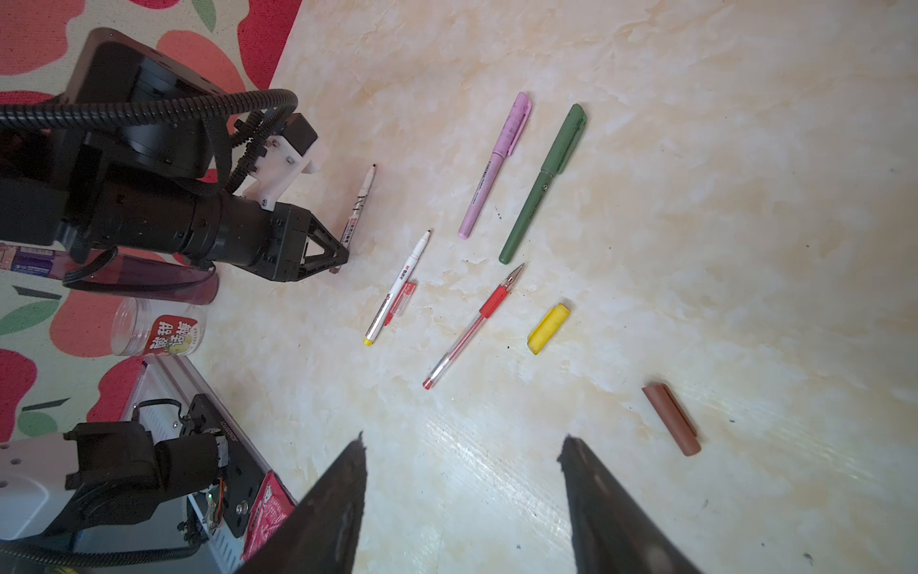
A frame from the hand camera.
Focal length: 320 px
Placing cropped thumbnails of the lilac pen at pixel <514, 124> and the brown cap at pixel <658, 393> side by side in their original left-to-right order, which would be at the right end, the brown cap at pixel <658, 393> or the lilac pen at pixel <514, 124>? The brown cap
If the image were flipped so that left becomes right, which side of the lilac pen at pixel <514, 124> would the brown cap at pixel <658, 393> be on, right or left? Left
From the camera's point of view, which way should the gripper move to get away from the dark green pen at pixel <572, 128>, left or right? Left
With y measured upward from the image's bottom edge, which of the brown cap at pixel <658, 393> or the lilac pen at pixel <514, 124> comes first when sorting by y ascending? The brown cap
